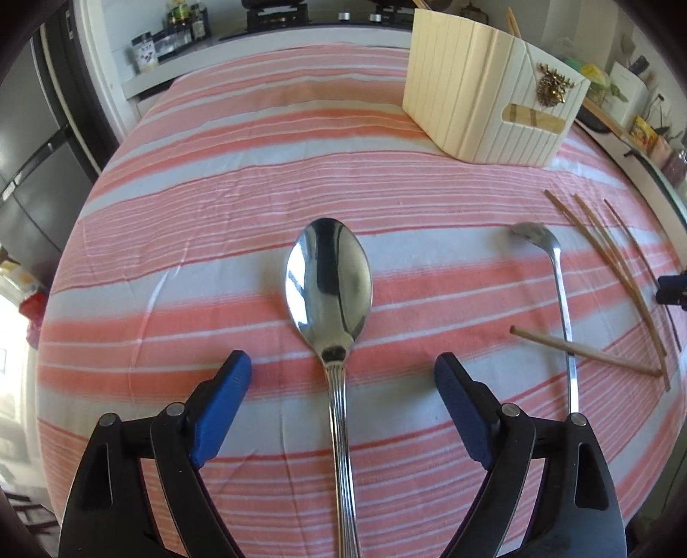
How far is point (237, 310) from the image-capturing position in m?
0.126

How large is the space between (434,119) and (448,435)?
0.238m

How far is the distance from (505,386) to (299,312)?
0.359 feet

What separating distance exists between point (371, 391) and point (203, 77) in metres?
0.575

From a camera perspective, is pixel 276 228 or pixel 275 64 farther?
pixel 275 64

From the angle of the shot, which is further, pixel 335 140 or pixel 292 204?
pixel 335 140

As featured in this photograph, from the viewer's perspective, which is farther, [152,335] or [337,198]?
[337,198]

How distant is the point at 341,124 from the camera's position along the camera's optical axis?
0.697ft

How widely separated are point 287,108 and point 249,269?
198 millimetres

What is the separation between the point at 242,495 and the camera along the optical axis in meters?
0.083

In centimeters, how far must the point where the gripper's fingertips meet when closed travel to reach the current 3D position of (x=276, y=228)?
8.1

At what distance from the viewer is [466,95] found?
0.146 m

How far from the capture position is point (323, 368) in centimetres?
11.4

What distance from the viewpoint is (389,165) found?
0.601 ft

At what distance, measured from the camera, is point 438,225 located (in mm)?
156

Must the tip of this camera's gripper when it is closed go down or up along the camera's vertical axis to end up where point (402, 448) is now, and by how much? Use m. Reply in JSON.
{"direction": "down", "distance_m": 0.036}

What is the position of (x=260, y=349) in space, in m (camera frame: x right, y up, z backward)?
(-0.038, -0.030, -0.117)

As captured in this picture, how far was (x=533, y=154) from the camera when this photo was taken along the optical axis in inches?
7.40

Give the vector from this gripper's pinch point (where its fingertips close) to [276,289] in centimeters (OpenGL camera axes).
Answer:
(-3.3, 3.2, -0.2)

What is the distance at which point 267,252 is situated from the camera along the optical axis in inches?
5.63

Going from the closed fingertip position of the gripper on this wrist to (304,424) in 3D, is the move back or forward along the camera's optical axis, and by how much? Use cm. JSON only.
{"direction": "back", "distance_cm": 2.9}

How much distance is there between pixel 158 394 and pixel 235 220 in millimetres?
112

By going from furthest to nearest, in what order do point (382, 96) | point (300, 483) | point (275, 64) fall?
point (275, 64)
point (382, 96)
point (300, 483)

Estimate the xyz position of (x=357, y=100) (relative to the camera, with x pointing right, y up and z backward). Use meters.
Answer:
(0.018, 0.203, -0.242)

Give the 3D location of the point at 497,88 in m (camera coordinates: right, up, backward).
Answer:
(0.113, 0.142, -0.128)

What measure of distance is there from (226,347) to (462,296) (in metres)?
0.124

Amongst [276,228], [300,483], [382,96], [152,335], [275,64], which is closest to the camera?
[300,483]
